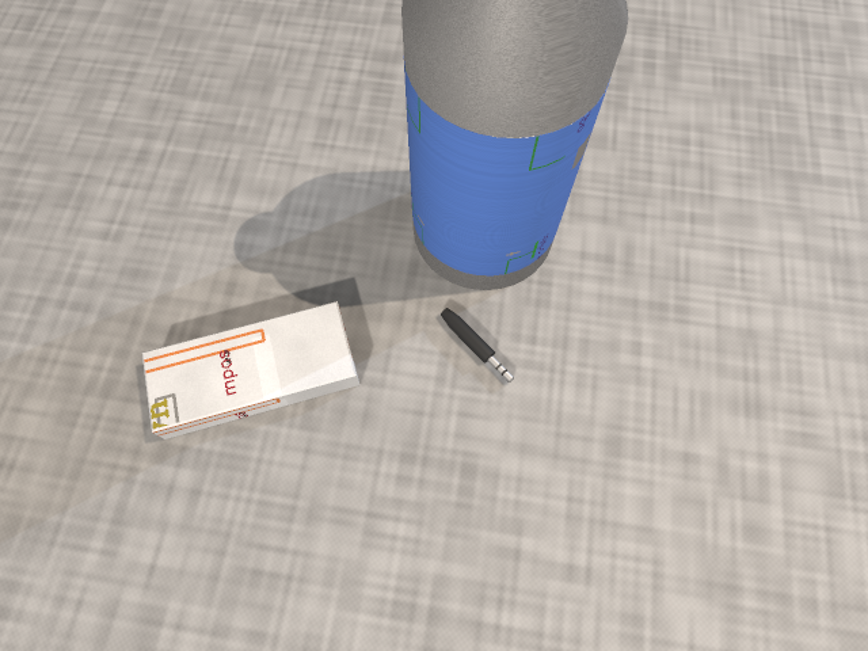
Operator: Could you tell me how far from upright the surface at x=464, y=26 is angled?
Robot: 31°.
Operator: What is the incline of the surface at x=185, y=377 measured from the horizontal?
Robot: 0°.
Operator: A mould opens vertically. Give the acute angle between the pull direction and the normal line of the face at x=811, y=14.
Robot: 0°.
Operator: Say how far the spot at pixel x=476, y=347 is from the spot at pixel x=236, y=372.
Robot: 10.3 cm.
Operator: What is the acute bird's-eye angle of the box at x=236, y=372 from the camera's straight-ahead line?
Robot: 73°.
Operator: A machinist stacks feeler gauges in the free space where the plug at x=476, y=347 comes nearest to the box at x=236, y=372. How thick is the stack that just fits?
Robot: 4.3 cm.
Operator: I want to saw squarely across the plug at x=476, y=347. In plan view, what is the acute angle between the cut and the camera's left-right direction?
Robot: 42°.
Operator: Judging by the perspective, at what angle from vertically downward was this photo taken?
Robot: 22°.
